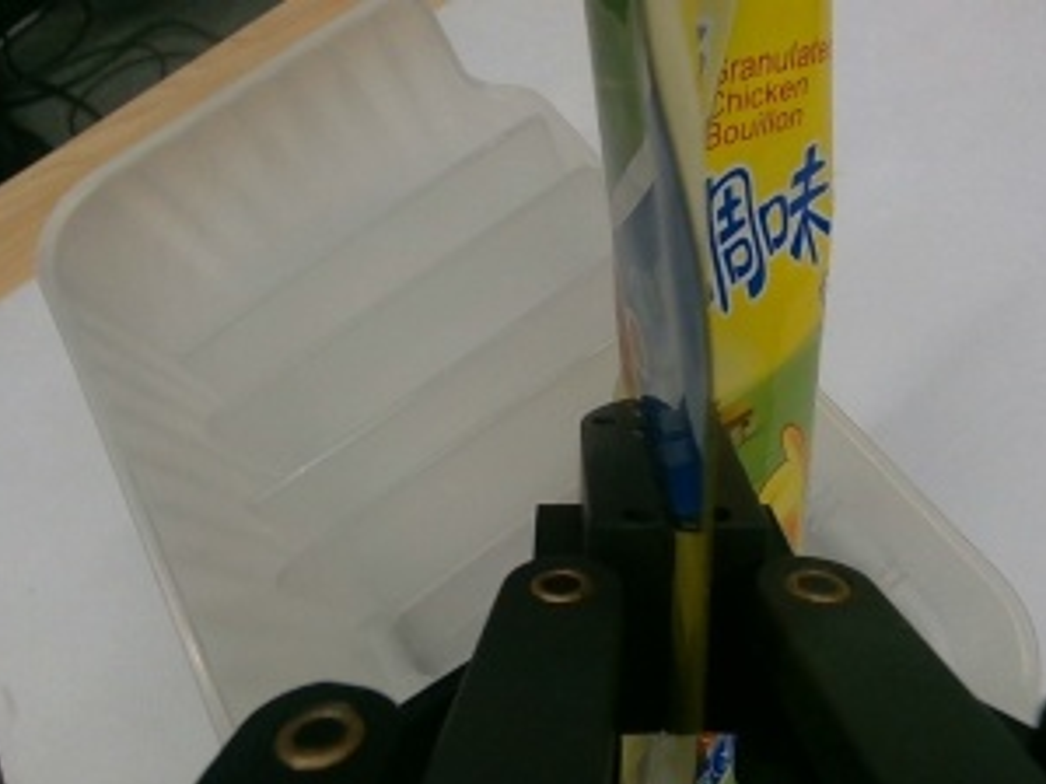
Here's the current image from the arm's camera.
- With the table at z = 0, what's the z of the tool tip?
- 12.1 centimetres
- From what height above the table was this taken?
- 22.9 centimetres
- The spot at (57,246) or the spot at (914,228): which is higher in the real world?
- the spot at (57,246)
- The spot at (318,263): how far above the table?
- 3.2 centimetres
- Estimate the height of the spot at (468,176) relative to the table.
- 2.7 centimetres
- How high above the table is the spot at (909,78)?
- 0.0 centimetres
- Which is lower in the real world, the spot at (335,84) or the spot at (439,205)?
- the spot at (439,205)
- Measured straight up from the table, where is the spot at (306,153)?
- 6.6 centimetres
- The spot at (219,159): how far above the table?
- 7.9 centimetres
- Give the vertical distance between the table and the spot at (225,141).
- 8.2 centimetres
